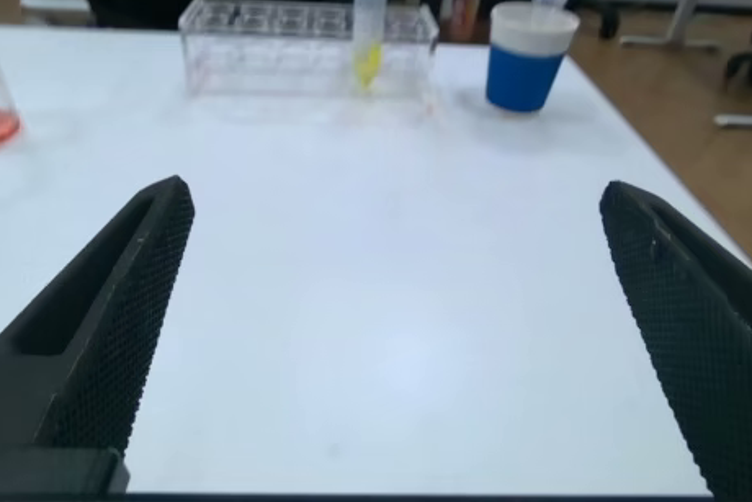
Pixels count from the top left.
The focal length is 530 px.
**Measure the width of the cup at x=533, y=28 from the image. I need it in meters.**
0.064

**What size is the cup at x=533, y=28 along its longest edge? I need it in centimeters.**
10.1

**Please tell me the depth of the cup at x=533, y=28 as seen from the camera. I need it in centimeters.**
46.3

